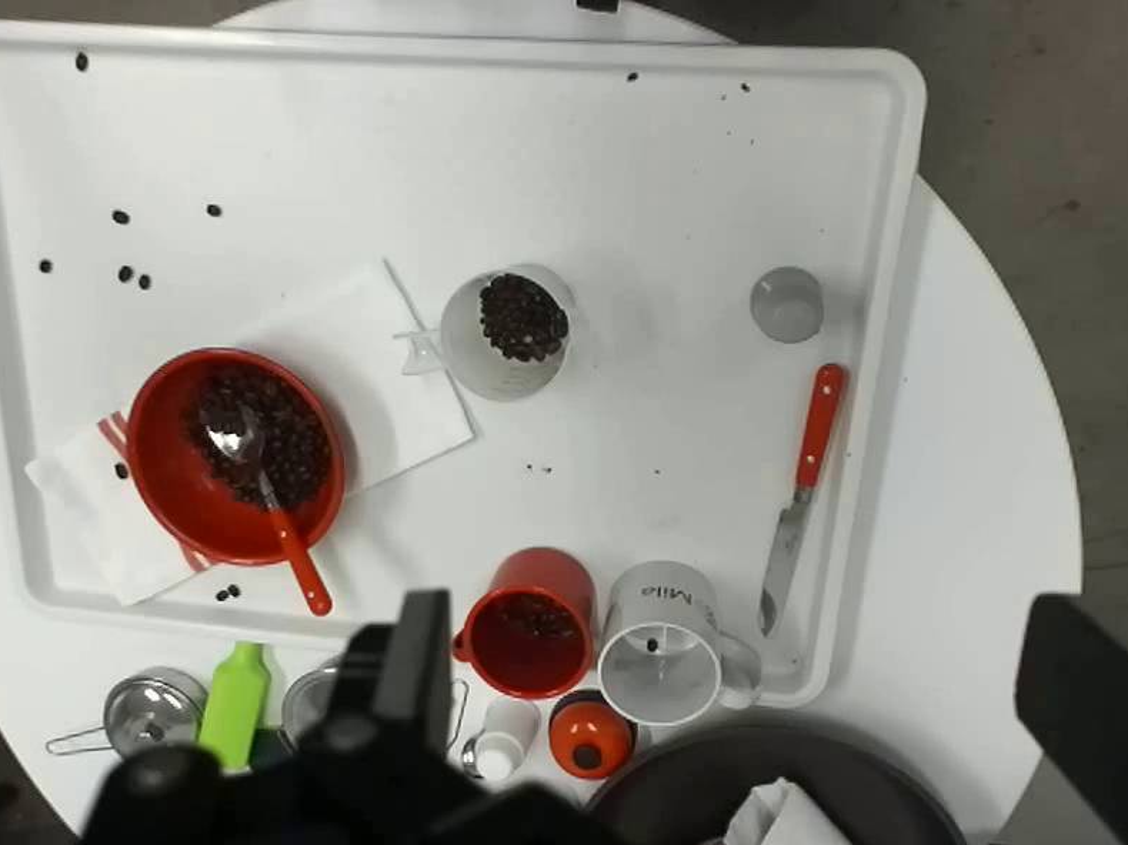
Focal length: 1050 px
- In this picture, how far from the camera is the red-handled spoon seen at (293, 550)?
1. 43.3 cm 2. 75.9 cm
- 2
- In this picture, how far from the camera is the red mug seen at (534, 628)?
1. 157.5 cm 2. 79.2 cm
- 2
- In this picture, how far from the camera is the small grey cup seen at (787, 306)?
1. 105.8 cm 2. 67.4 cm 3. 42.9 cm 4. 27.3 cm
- 2
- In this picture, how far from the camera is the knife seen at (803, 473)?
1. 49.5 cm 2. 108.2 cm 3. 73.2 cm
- 3
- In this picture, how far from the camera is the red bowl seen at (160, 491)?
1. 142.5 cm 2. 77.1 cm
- 2
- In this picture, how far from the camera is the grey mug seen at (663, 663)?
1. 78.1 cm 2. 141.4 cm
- 1
